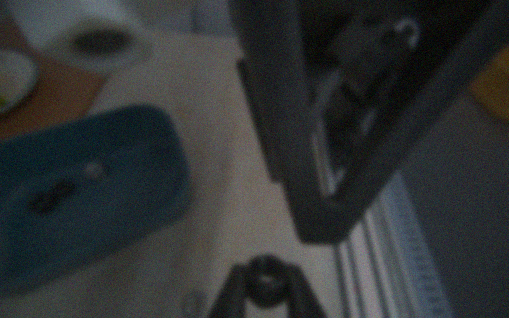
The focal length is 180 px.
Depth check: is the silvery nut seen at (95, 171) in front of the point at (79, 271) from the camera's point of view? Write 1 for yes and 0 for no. 0
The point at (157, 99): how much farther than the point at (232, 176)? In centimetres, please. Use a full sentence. Relative to the point at (232, 176), the point at (157, 99) is further back by 5.9 cm.
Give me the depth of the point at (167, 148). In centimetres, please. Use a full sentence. In this image, the depth of the point at (167, 148) is roughly 28.3 cm.
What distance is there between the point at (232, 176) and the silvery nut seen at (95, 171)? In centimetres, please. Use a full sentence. As the crow flies, the point at (232, 176) to the silvery nut seen at (95, 171) is 19.0 cm.
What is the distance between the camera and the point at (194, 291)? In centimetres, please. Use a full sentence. Along the camera's viewing axis, the point at (194, 291) is 19.6 cm out.
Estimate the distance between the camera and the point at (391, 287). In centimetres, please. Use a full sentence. The scene depth at the point at (391, 287) is 22.0 cm.
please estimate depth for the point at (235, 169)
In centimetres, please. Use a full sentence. The distance from the camera to the point at (235, 169) comes out to 28.0 cm.
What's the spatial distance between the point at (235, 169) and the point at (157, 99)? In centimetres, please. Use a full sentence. As the crow flies, the point at (235, 169) to the point at (157, 99) is 20.3 cm.
